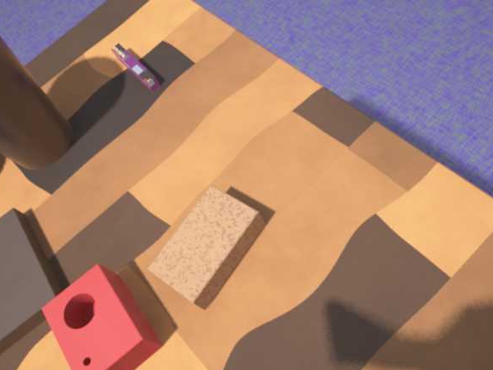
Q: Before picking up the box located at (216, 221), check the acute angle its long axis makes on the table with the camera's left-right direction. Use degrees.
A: 54
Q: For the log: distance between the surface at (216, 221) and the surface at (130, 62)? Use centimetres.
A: 19.0
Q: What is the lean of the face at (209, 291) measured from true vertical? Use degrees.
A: 0
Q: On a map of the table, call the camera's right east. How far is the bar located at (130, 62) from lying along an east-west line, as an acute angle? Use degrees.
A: 50
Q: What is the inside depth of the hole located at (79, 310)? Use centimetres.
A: 2.2
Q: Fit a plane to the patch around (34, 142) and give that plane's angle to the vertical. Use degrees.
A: 6
